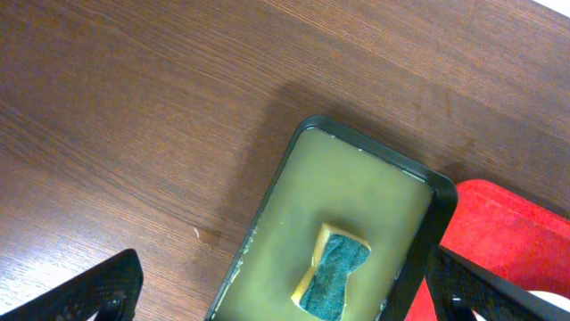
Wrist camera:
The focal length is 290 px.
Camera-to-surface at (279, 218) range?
Roughly 12.7 inches from the viewpoint.
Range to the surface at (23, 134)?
12.3 inches from the camera.
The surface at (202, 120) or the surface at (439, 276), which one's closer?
Going with the surface at (439, 276).
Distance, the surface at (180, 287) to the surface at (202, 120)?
Just about 7.3 inches.
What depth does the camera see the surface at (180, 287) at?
Somewhere near 12.5 inches.
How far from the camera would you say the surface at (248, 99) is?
About 12.9 inches from the camera.
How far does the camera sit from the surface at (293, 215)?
Maybe 12.8 inches.
